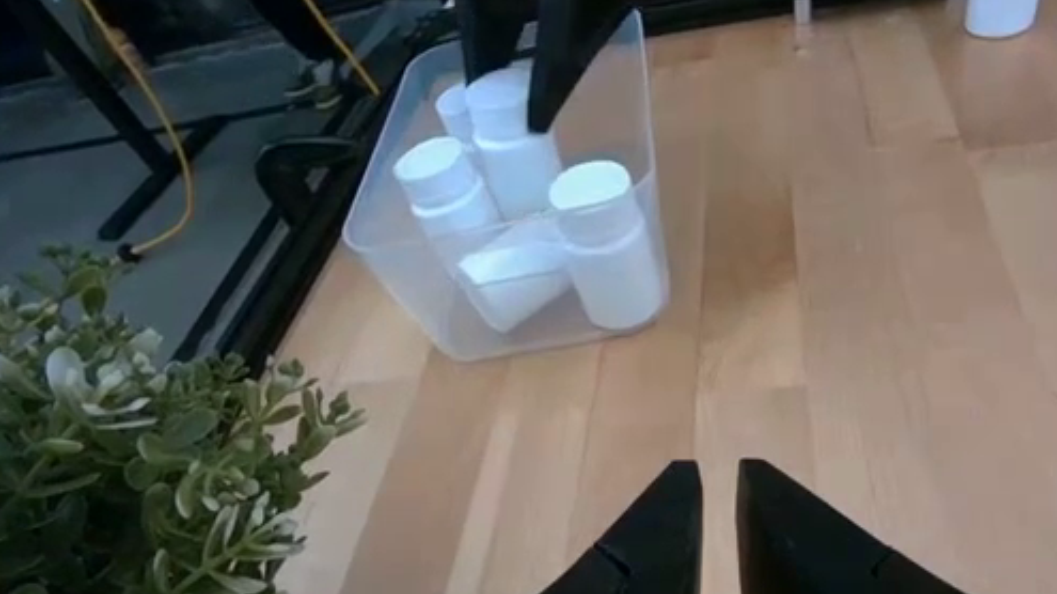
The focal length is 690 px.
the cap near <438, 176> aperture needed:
0.035 m.
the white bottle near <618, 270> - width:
0.039 m.
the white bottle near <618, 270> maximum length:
0.079 m.
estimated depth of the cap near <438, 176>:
0.331 m.
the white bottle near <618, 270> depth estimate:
0.309 m.
